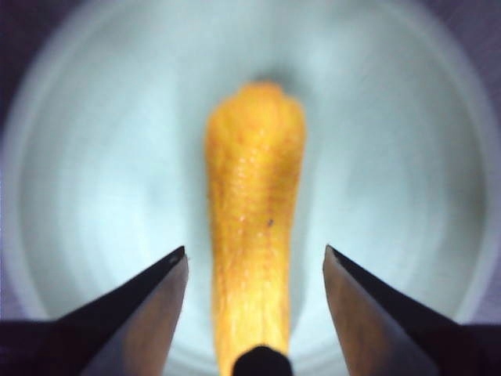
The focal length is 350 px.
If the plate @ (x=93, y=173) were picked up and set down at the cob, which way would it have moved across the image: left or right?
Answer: right
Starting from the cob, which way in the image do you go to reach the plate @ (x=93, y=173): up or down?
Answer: up
